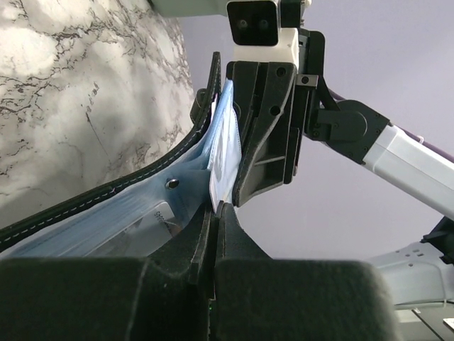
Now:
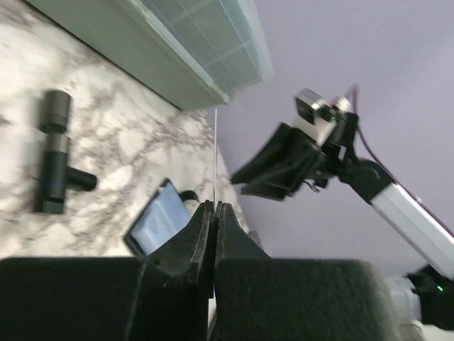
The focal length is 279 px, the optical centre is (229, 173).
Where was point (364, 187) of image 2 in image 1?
moved
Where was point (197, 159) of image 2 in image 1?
[170, 94]
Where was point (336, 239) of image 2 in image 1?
[317, 229]
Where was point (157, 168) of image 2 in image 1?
[110, 77]
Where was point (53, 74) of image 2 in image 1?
out of view
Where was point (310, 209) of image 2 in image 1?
[294, 191]
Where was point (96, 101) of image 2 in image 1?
out of view
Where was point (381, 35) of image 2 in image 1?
out of view
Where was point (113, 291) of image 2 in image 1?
on the gripper
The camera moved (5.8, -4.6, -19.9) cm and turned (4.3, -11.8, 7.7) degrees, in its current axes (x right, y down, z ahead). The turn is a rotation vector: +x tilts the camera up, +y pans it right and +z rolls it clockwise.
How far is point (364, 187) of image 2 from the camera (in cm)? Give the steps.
Same point in image 1: it moved, so can't triangulate
Depth by eye ≈ 45.9 cm
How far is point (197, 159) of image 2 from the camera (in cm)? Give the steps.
Same point in image 1: (170, 94)
Lens distortion: small
Corrected for the turn = (170, 94) rotated by (-4.3, 11.8, -7.7) degrees = (220, 122)
Parallax in y = 122 − 159 = -37 px
Pixels from centre = 122 − 173 = -51 px
Depth = (focal length × move down − pixels from centre × move ahead) ÷ parallax = (279 × (-4.6) − (-51) × (-19.9)) ÷ (-37) = (-1283.4 − 1014.9) ÷ (-37) = -2298.3 ÷ (-37) = 62.1 cm
